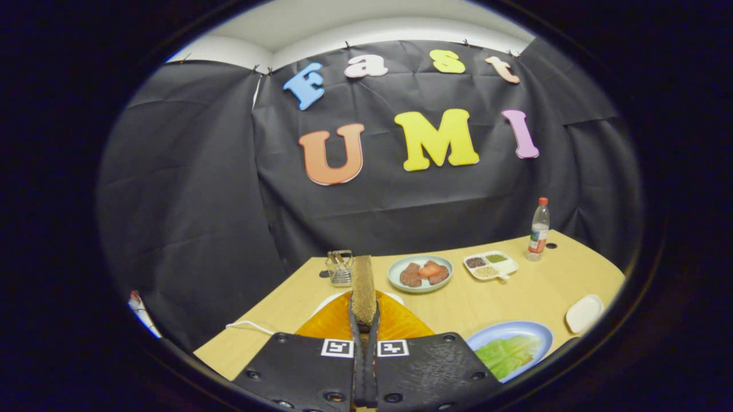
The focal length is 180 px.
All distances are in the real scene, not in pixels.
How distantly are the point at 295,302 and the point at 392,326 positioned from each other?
494 mm

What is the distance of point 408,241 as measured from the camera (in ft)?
2.728

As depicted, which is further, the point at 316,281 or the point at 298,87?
the point at 298,87

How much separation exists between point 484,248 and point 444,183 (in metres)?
0.374

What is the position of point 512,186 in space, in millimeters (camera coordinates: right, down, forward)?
(702, -127, 718)

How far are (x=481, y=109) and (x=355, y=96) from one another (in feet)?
2.175

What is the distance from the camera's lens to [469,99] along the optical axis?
69.1cm

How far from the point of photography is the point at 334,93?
30.96 inches

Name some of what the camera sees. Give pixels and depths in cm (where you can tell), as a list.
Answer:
- small wire rack (340, 266)
- bottle (539, 230)
- orange toaster (395, 324): 8.3 cm
- wooden counter (515, 292): 31.6 cm
- blue plate (536, 332)
- leafy greens (507, 353)

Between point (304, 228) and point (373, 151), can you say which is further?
point (304, 228)

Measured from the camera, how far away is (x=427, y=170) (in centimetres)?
78.9

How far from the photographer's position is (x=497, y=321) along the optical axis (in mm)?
244

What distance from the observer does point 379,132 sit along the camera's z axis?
79.3 cm

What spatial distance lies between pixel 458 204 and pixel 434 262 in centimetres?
35.9

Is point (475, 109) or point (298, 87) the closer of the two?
point (475, 109)

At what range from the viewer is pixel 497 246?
24.19 inches

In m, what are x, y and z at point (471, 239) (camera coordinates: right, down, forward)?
(0.479, 0.169, 0.790)

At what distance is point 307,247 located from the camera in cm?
90.3
